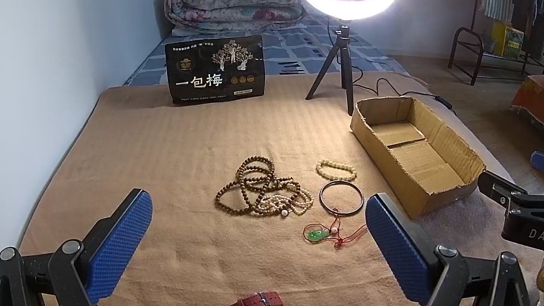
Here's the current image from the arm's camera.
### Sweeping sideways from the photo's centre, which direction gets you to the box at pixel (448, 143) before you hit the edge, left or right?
right

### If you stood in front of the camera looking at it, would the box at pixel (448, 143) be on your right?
no

